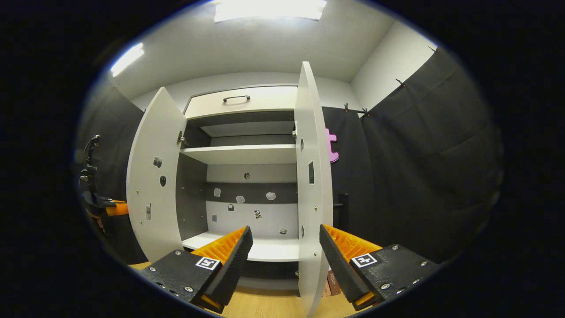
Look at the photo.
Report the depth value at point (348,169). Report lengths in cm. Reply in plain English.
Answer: Roughly 107.5 cm from the viewpoint.
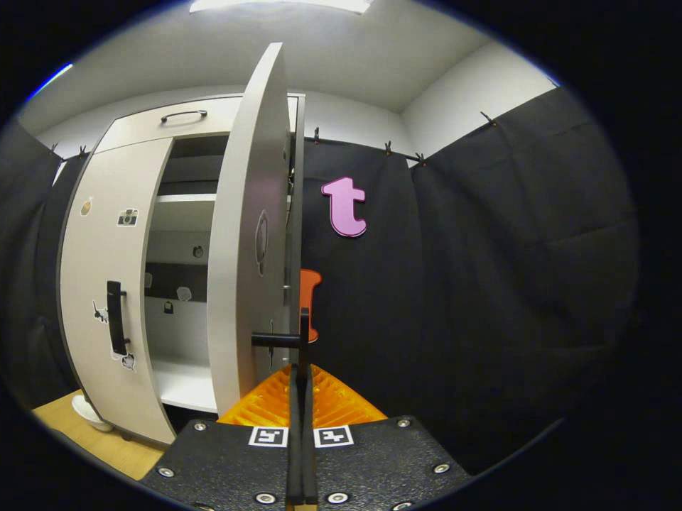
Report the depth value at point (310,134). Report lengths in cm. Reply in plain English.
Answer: Roughly 125.4 cm from the viewpoint.
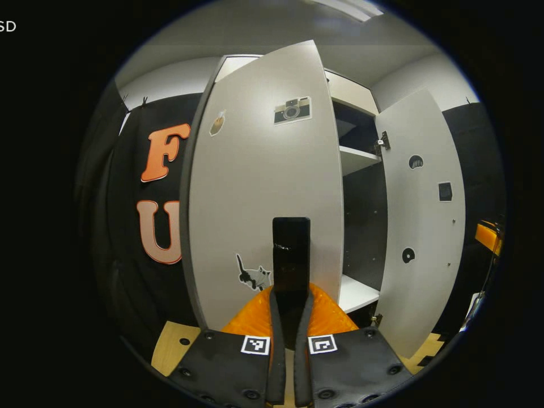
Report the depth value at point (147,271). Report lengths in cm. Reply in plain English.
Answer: Roughly 42.0 cm from the viewpoint.
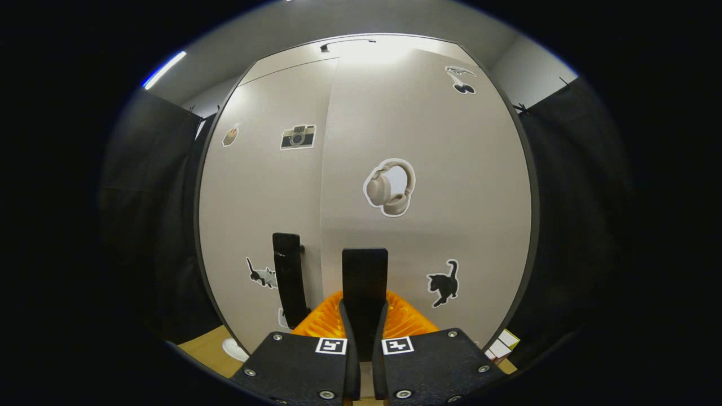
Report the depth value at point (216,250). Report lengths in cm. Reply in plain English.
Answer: Roughly 21.2 cm from the viewpoint.
